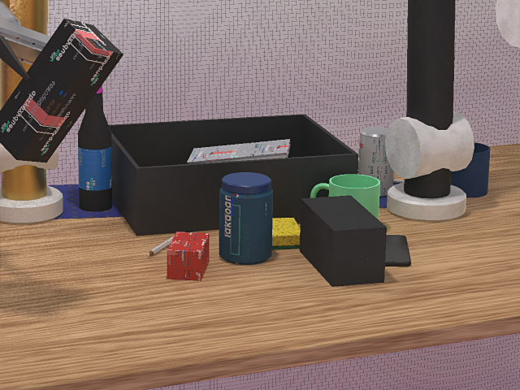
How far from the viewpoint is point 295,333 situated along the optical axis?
2210 millimetres

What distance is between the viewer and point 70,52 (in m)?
2.201

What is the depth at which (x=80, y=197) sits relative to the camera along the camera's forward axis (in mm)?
2749

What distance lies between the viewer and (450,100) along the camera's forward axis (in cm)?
270.5

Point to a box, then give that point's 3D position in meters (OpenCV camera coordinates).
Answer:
(343, 240), at (0.130, 0.072, 2.379)

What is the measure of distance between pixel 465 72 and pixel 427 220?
0.919 m

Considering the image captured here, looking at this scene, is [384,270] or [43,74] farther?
[384,270]

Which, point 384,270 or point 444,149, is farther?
point 444,149

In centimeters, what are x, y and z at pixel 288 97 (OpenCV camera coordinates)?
(6.4, -21.6, 339.8)

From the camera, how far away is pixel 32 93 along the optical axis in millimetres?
2230

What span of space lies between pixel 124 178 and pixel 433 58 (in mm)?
580

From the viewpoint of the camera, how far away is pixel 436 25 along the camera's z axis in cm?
265.5

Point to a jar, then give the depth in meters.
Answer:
(245, 218), 2.458 meters

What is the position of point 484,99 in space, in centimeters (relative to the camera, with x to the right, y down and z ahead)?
(52.9, -22.5, 359.7)

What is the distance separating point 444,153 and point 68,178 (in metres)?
0.916

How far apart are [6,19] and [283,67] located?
44.71 inches

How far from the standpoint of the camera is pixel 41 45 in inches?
92.13

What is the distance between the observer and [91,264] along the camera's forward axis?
2477 millimetres
